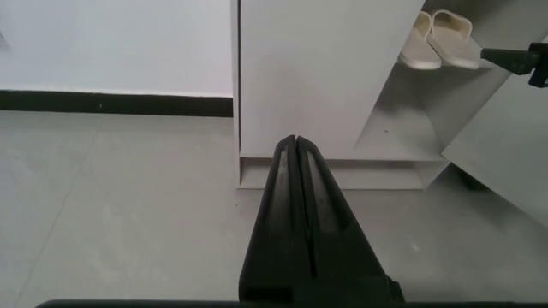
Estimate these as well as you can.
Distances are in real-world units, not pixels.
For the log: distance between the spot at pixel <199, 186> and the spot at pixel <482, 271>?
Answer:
Roughly 0.638 metres in a straight line.
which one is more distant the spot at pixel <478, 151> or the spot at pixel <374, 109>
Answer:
The spot at pixel <374, 109> is further away.
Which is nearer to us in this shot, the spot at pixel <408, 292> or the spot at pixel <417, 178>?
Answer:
It looks like the spot at pixel <408, 292> is nearer.
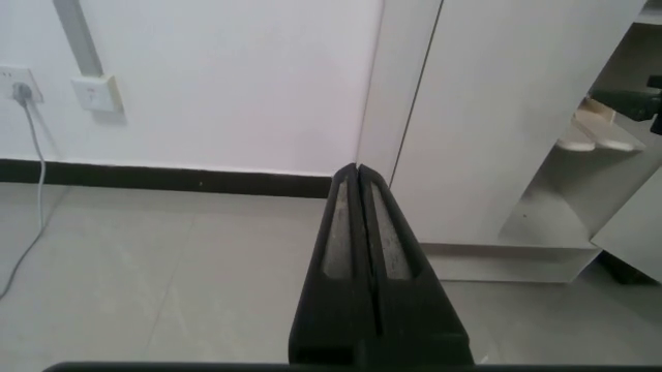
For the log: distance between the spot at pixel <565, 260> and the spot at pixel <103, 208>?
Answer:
Roughly 1.000 metres in a straight line.
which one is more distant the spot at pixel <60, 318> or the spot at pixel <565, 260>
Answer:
The spot at pixel <565, 260> is further away.
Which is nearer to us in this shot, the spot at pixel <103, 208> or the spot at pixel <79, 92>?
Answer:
It looks like the spot at pixel <79, 92> is nearer.
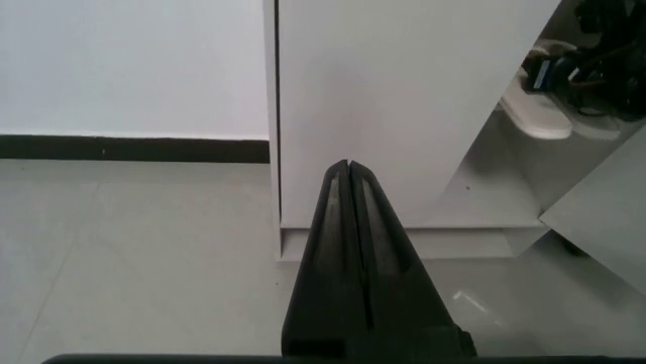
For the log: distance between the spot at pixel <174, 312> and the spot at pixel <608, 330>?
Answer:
Roughly 0.739 metres in a straight line.
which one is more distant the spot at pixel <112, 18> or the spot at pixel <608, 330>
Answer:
The spot at pixel <608, 330> is further away.
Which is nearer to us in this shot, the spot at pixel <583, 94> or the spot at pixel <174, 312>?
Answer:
It looks like the spot at pixel <583, 94> is nearer.
